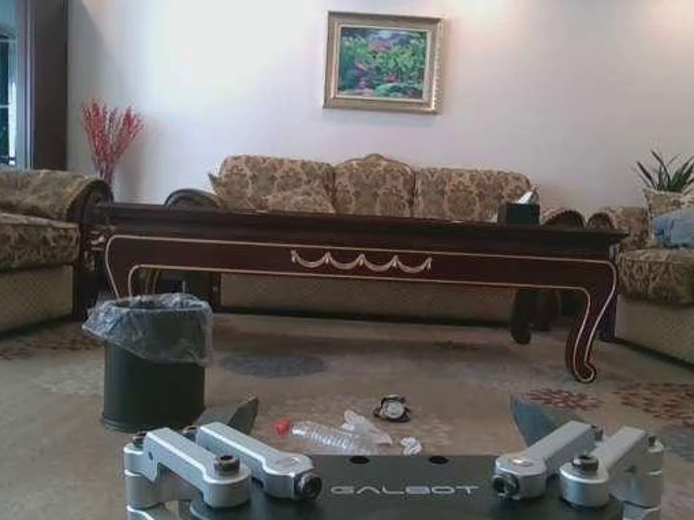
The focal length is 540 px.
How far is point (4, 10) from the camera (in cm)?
328.6
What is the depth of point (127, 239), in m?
1.72
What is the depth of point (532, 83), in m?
3.70
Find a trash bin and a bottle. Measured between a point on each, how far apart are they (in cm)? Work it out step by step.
Trash bin: at (155, 336), depth ≈ 110.5 cm
Bottle: at (340, 440), depth ≈ 110.2 cm
Offset in the image plane ≈ 43.9 cm
Depth offset = 110.5 - 110.2 = 0.3 cm
Distance = √(offset in the image plane² + depth offset²) = √(43.9² + 0.3²) = 43.9 cm
